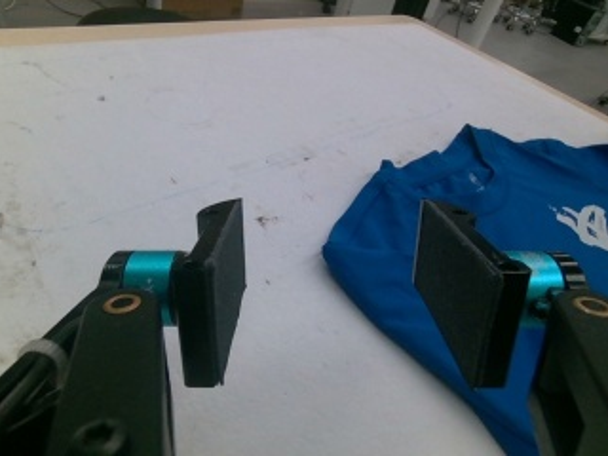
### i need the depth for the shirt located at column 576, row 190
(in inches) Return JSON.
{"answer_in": 13.7}

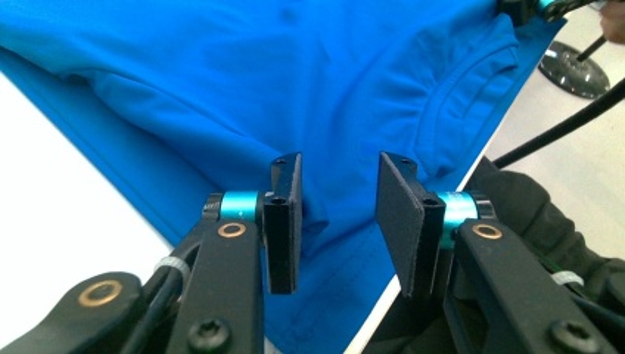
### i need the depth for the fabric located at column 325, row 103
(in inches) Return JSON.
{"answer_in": 6.6}

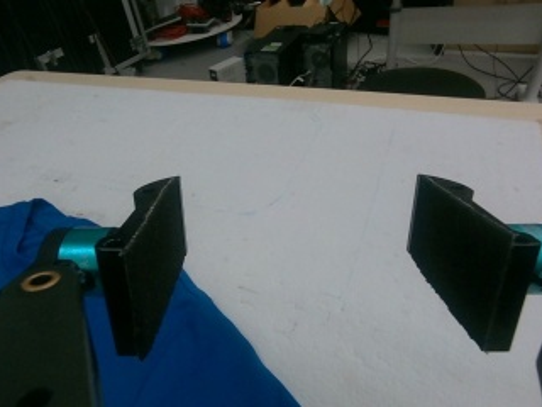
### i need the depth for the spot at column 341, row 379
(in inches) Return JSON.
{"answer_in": 7.4}

